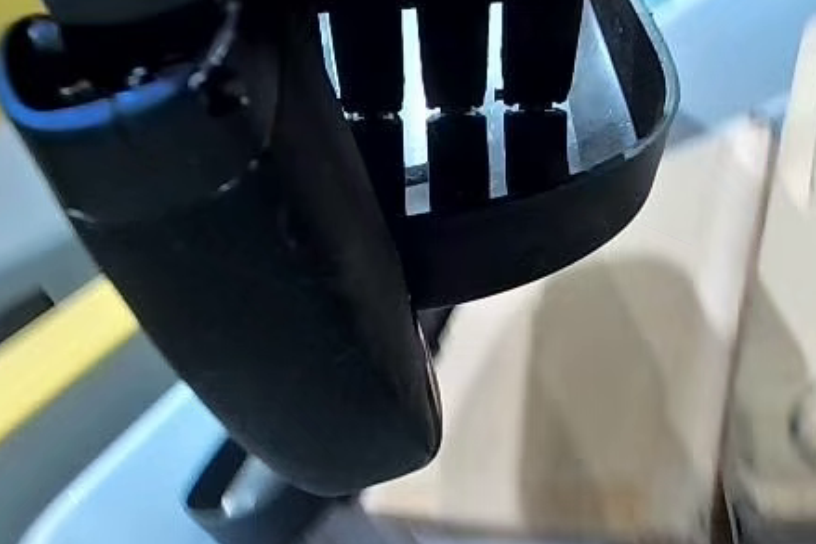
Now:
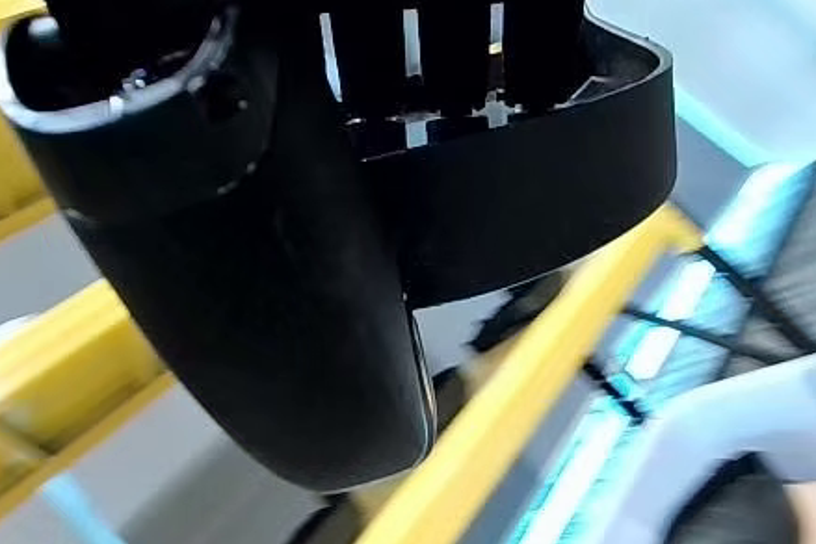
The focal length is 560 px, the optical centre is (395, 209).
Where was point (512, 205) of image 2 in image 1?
moved
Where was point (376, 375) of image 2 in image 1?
on the gripper
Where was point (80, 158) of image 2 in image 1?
on the gripper
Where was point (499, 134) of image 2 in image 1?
moved
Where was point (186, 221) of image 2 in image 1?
on the gripper
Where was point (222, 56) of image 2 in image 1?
on the gripper
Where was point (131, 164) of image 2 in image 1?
on the gripper
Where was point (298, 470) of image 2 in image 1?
on the gripper
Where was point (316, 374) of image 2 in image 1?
on the gripper
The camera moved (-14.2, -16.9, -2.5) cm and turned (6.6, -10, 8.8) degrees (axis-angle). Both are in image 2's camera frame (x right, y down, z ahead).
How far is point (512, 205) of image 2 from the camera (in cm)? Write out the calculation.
Match in image 1: it moved, so can't triangulate
Depth ≈ 8.4 cm
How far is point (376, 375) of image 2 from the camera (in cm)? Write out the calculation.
Match in image 1: it moves with the camera, so can't triangulate
Depth ≈ 8.0 cm
